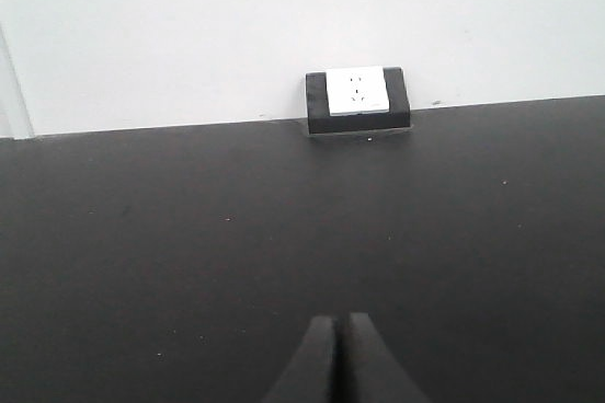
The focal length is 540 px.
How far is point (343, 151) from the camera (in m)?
0.692
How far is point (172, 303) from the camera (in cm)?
40.8
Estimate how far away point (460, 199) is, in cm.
54.3
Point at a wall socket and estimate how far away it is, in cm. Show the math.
Pixel: (356, 91)
Edges: (328, 93), (386, 88)
Apparent span = sqrt((386 - 328)**2 + (93 - 88)**2) = 58 px
Actual span ~ 8.4 cm
Depth = focal length * actual span / apparent span = 540 * 8.4 / 58 = 78.2 cm
